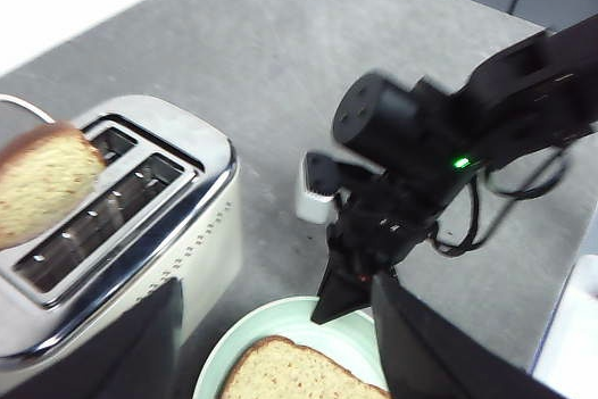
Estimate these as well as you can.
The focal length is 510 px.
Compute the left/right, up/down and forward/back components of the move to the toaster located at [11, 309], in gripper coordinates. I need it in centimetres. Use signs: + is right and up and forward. [-17.4, -13.5, 17.7]
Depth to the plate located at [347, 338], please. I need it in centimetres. 49.5
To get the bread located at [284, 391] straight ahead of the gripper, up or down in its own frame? down
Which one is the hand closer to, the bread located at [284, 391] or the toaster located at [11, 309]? toaster
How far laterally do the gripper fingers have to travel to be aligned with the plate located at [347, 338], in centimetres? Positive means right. 6.4
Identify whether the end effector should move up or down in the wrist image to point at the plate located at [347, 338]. down
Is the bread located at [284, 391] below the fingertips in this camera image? yes
